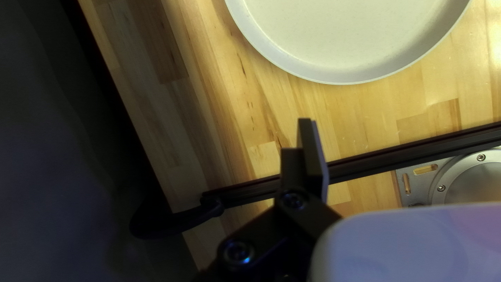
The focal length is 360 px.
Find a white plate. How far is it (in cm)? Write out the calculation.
Location: (344, 8)
Edge pixels: (231, 13), (461, 13)
Apparent span = 461 - 231 = 230 px
Actual span ≈ 22.5 cm
Distance from the camera = focal length · actual span / apparent span = 360 · 22.5 / 230 = 35.2 cm
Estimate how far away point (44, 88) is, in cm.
42.0
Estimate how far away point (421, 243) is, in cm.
7.1
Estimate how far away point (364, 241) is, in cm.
7.3
